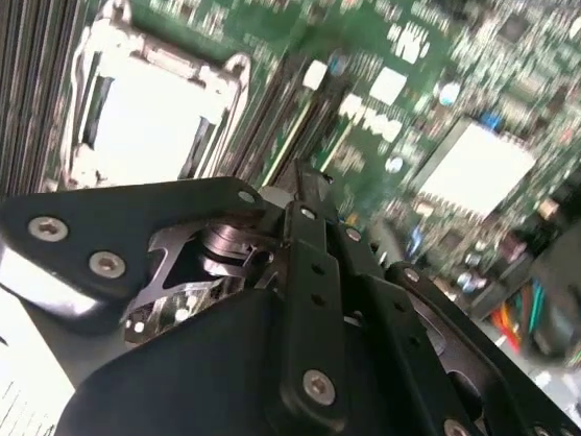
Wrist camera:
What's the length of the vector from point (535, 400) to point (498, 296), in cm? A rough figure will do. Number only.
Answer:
17
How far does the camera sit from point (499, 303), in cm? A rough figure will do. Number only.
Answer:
25
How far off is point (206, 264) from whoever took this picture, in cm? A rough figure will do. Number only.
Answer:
11
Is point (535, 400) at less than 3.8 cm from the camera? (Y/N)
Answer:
N
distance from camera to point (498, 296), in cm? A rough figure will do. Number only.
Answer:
25
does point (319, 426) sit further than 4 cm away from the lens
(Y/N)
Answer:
Y
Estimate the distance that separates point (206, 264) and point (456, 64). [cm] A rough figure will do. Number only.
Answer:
15
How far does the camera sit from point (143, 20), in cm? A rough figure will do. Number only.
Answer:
17
